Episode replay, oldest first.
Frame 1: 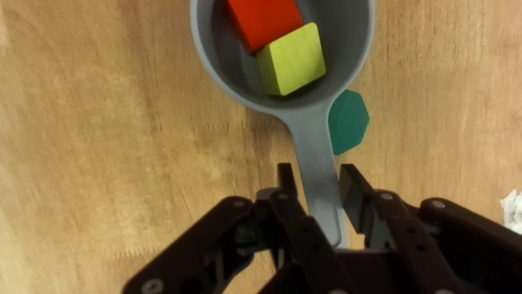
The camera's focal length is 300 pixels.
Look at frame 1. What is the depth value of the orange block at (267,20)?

About 0.160 metres

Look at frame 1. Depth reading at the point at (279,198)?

About 0.125 metres

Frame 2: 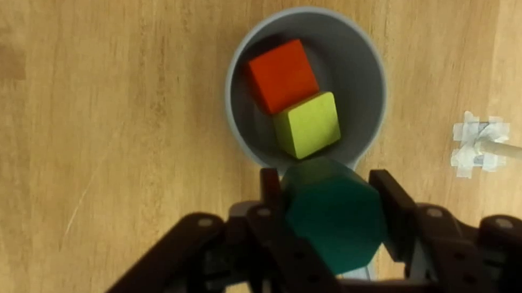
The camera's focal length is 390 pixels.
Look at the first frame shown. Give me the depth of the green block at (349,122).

About 0.166 metres

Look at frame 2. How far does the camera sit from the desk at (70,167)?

About 0.231 metres

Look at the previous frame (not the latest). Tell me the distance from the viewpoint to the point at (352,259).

About 0.092 metres

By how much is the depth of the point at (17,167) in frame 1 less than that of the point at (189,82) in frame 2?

0.053 metres

